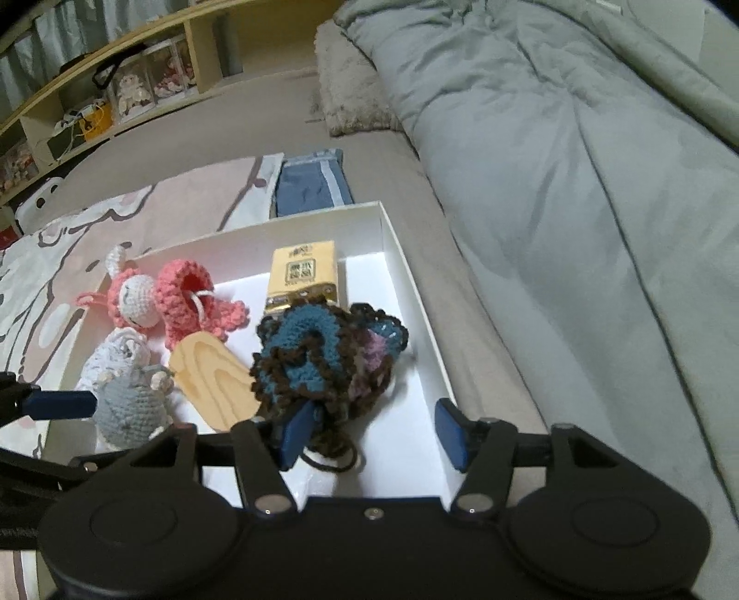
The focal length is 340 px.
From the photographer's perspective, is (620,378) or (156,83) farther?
(156,83)

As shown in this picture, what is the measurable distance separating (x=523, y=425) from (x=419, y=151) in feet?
1.114

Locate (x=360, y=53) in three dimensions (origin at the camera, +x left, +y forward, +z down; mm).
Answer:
(32, 483, -481)

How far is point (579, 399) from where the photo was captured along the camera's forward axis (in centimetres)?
18.6

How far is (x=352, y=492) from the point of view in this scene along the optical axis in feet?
0.559

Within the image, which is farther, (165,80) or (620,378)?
(165,80)

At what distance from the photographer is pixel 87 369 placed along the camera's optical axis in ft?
0.598

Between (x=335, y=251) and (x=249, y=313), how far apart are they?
8.2 centimetres

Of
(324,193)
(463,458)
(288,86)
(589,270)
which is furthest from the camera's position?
(288,86)

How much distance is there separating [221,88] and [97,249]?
0.659 meters

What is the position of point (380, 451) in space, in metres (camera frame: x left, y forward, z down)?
(-0.002, 0.185, 0.075)

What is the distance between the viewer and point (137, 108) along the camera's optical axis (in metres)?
0.717

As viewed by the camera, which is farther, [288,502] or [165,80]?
[165,80]

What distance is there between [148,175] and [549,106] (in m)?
0.621

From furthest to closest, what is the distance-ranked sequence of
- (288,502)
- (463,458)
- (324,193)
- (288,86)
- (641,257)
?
(288,86) > (324,193) > (641,257) > (463,458) > (288,502)

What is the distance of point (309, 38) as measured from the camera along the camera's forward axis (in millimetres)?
815

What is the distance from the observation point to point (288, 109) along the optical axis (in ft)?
1.993

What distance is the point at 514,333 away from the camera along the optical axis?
237 mm

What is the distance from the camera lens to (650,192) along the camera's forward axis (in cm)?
16.2

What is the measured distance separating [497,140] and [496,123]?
0.105 feet

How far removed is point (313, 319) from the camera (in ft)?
0.580

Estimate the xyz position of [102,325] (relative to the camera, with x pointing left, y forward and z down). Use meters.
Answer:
(0.240, 0.228, 0.005)
